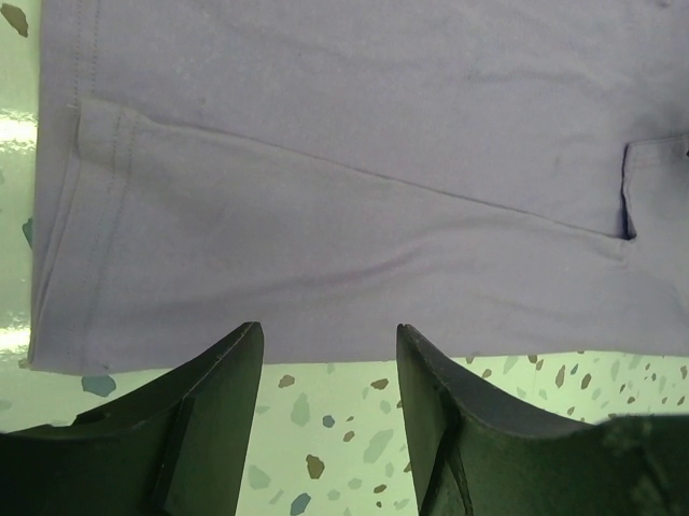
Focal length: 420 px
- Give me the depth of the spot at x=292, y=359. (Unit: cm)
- Roughly 25 cm from the viewpoint.
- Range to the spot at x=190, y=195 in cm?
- Approximately 21 cm.
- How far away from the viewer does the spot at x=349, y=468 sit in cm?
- Close to 28 cm.
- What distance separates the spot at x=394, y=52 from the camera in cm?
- Depth: 25 cm.
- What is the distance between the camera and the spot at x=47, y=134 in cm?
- Looks like 18 cm.
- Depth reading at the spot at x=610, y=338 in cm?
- Close to 40 cm.
